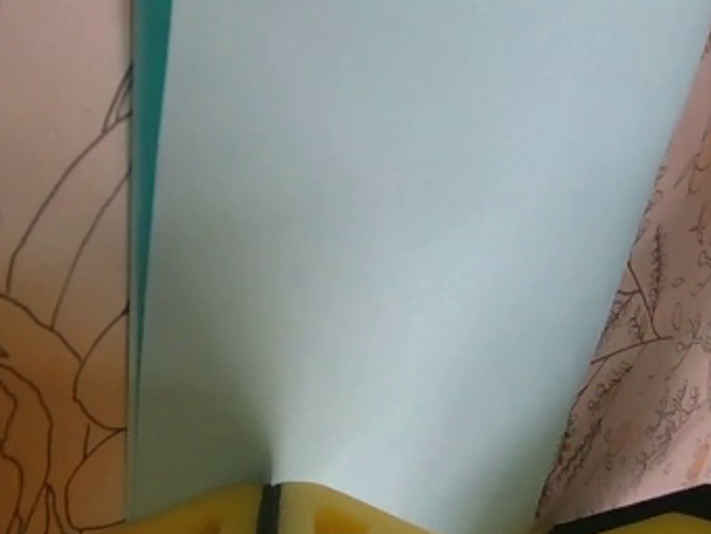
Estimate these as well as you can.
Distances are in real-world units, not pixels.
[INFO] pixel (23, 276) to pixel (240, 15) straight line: 2.7 cm
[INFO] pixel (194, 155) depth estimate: 6.7 cm
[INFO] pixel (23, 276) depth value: 5.9 cm
